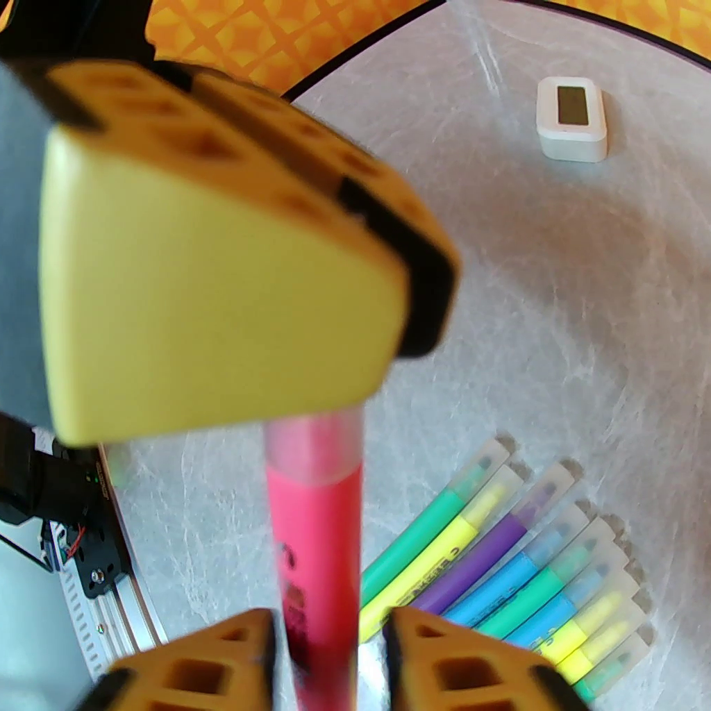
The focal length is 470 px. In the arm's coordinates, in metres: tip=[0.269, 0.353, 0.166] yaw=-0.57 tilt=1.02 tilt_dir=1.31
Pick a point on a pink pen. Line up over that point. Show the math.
Pink pen: pixel (318, 541)
Where the gripper would land: (330, 613)
Offset right in the image ~ 0.013 m (measured in the arm's xy plane; from this camera angle, the point appears left of the landing spot)
Offset up in the image ~ 0.012 m
Image right, in the arm's axes = (cos(yaw), sin(yaw)) = (cos(-0.57), sin(-0.57)) = (0.842, -0.540)
Image up, in the arm's axes = (-sin(yaw), cos(yaw)) = (0.540, 0.842)
Move = offset right * image right + offset up * image up = 0.013 * (0.842, -0.540) + 0.012 * (0.540, 0.842) = (0.017, 0.003) m
New position = tip + move = (0.269, 0.353) + (0.017, 0.003) = (0.286, 0.356) m
Length of the move = sqrt(0.017**2 + 0.003**2) = 0.017 m
Lined up already (within 0.02 m)? 0.017 < 0.02, so yes
